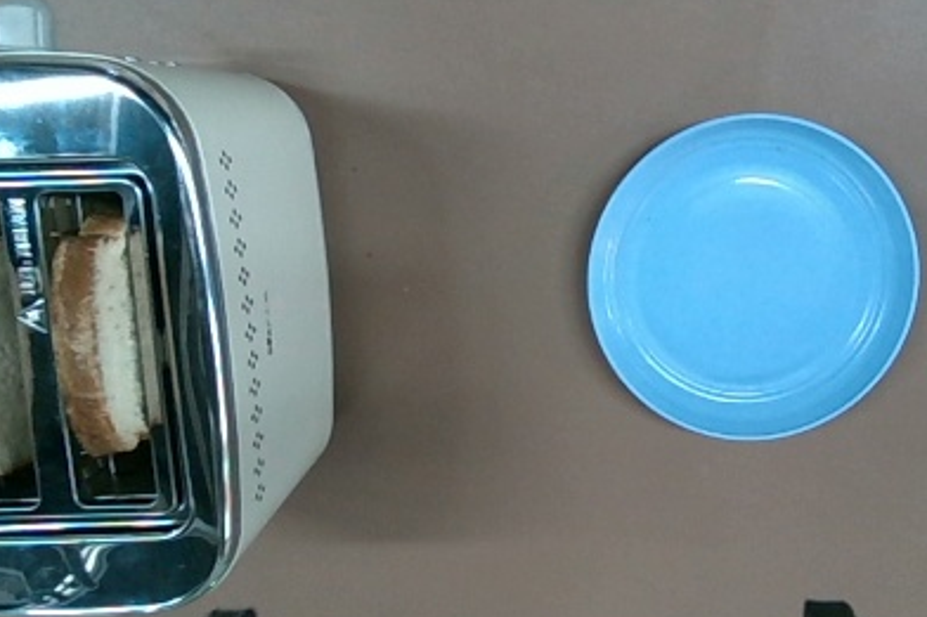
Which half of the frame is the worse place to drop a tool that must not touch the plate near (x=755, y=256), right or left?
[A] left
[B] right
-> [B]
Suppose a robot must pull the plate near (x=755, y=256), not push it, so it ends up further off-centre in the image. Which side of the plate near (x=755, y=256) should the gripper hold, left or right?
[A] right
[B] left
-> [A]
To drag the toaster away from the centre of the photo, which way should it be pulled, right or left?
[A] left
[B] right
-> [A]
